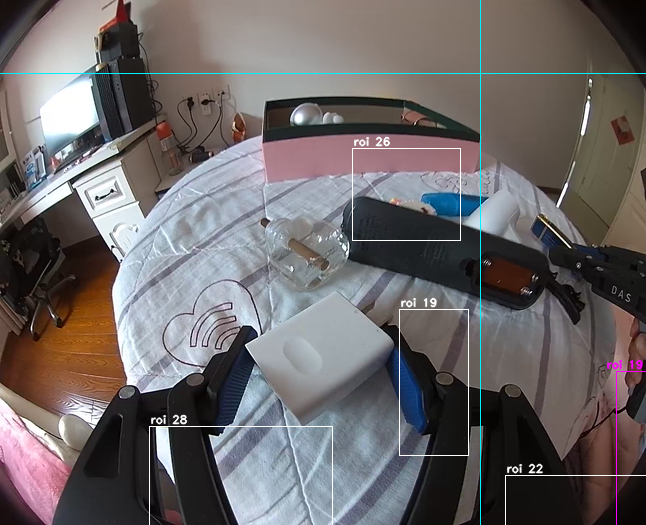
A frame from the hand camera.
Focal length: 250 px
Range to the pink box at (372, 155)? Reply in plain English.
The distance between the lens and the pink box at (372, 155) is 0.253 meters.
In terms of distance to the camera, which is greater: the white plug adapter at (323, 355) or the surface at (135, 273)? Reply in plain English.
Measured from the camera, the farther of the white plug adapter at (323, 355) and the surface at (135, 273) is the surface at (135, 273).
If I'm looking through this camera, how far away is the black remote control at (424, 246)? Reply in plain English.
From the viewpoint of this photo, the black remote control at (424, 246) is 0.137 meters away.
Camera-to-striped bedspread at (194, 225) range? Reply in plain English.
The range from the camera to the striped bedspread at (194, 225) is 0.203 meters.
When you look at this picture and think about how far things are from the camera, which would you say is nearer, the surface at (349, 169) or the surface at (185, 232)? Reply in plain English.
Looking at the surface at (349, 169) and the surface at (185, 232), the camera sits closer to the surface at (185, 232).
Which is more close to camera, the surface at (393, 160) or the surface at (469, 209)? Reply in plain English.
In the depth comparison of the surface at (393, 160) and the surface at (469, 209), the closer one is the surface at (469, 209).
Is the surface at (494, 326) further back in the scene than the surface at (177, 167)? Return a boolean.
False
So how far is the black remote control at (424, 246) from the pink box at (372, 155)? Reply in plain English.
The real-world distance between the black remote control at (424, 246) and the pink box at (372, 155) is approximately 0.160 meters.
